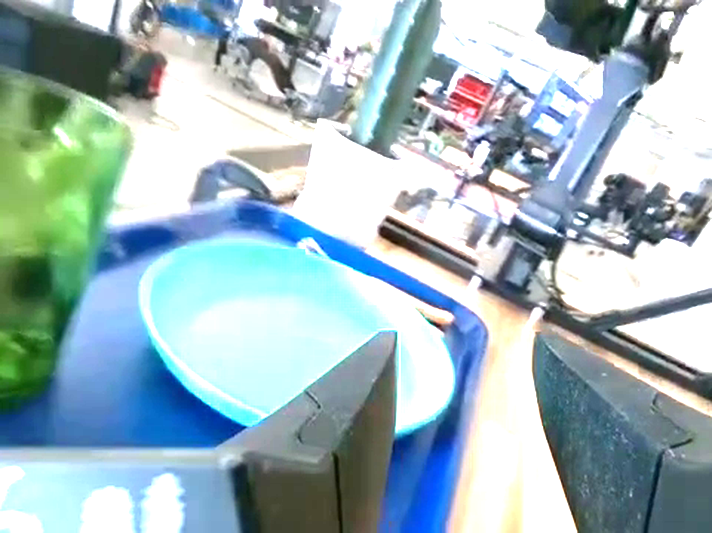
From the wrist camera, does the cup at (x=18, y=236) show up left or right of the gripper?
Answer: left
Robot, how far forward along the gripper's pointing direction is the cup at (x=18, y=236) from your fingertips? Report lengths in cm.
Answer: 11.4 cm
